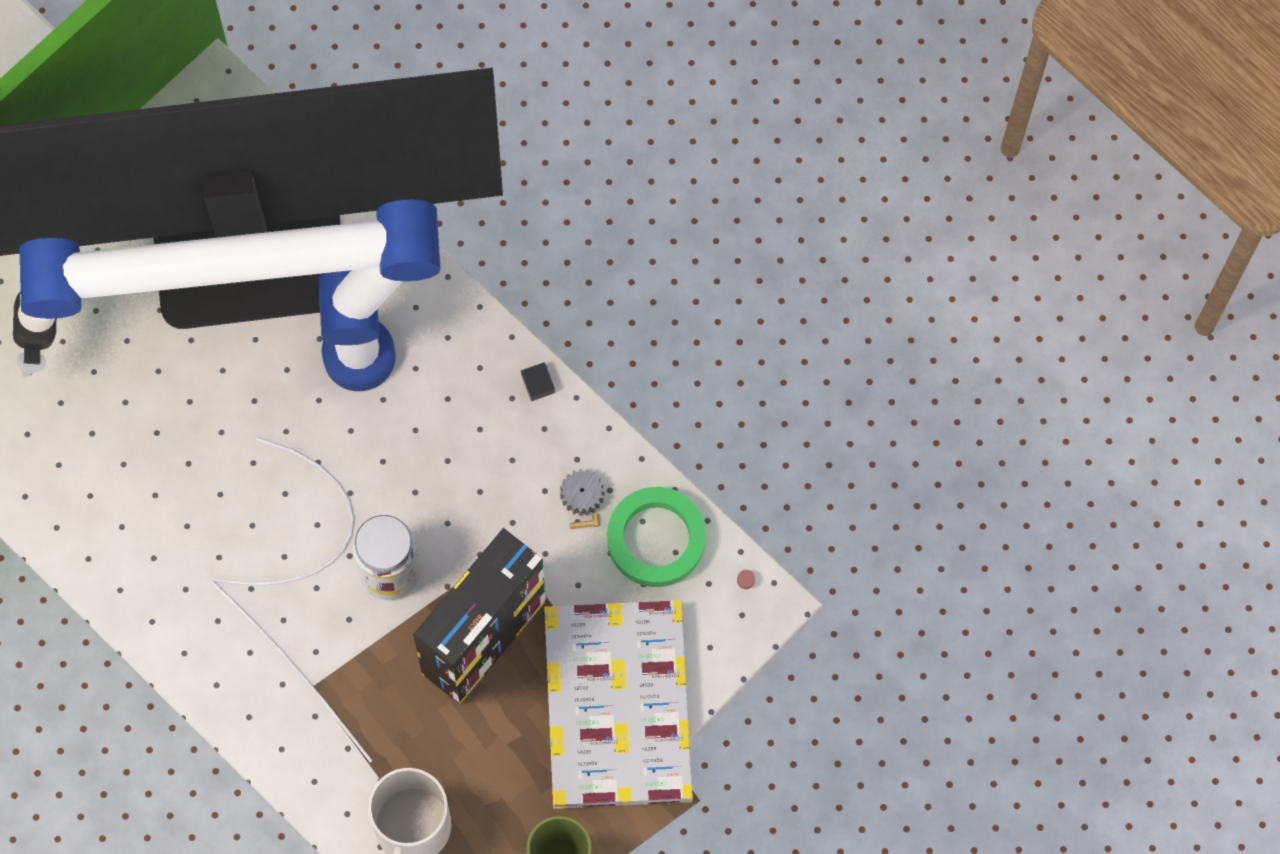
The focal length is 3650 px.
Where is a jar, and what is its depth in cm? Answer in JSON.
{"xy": [386, 557], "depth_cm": 405.0}
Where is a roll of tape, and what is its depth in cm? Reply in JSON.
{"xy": [656, 501], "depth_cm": 418.7}
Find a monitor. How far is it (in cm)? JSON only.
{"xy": [249, 174], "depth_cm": 402.3}
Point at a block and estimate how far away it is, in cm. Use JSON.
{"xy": [537, 381], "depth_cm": 423.3}
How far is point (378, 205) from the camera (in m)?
4.18
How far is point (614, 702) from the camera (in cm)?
411.7
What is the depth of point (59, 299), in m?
3.87
